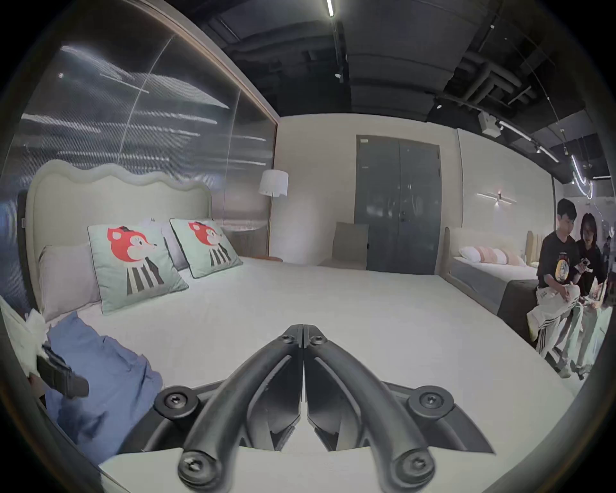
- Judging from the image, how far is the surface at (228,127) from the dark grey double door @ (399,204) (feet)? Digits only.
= 8.4
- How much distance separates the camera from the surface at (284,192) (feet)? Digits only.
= 7.3
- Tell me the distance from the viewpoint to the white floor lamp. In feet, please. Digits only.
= 6.9
